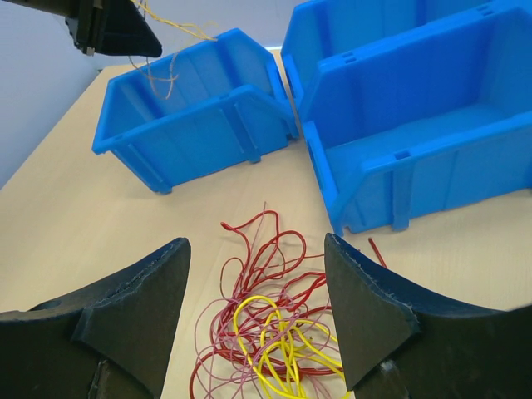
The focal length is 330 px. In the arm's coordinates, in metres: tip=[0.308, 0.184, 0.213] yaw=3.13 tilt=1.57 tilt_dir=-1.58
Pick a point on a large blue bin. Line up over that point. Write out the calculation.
Large blue bin: pixel (326, 28)
Where the gripper would land: (327, 350)
Gap right in the image ~ 0.060 m
Gap up in the image ~ 0.391 m
Image right, in the arm's axes = (cos(yaw), sin(yaw)) = (cos(3.13), sin(3.13)) = (-1.000, 0.012)
Image up, in the arm's axes = (-sin(yaw), cos(yaw)) = (-0.012, -1.000)
Move = gap right * image right + gap up * image up = 0.060 * (-1.000, 0.012) + 0.391 * (-0.012, -1.000) = (-0.065, -0.390) m
New position = tip + move = (0.308, 0.184) + (-0.065, -0.390) = (0.243, -0.206) m
Length of the move = sqrt((-0.065)**2 + (-0.390)**2) = 0.395 m
Lined up already (within 0.02 m)? 0.395 >= 0.02, so no
